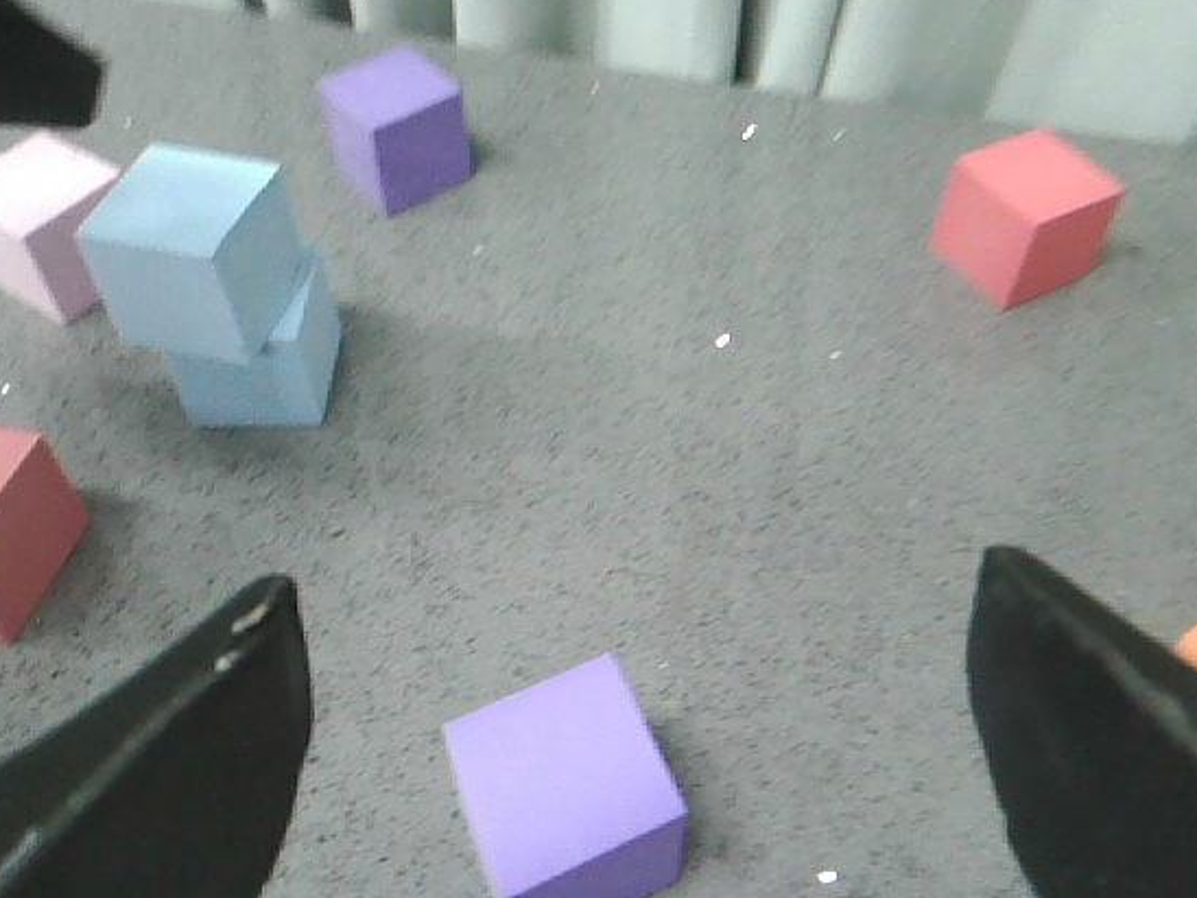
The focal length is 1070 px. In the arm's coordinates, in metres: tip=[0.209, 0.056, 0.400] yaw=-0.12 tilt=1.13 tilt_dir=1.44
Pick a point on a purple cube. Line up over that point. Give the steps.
Purple cube: at (571, 794)
Spot straight below the gripper: below the picture
Gap right in the picture ≈ -0.023 m
Gap up in the picture ≈ 0.078 m
Picture right, in the arm's axes = (cos(yaw), sin(yaw)) = (cos(-0.12), sin(-0.12)) = (0.993, -0.120)
Picture up, in the arm's axes = (-sin(yaw), cos(yaw)) = (0.120, 0.993)
Move = gap right * picture right + gap up * picture up = -0.023 * (0.993, -0.120) + 0.078 * (0.120, 0.993) = (-0.013, 0.080) m
Target = tip + move = (0.209, 0.056) + (-0.013, 0.080) = (0.196, 0.136) m
Length of the move = sqrt((-0.013)^2 + 0.080^2) = 0.081 m
Lined up already (within 0.02 m)? 0.081 >= 0.02, so no
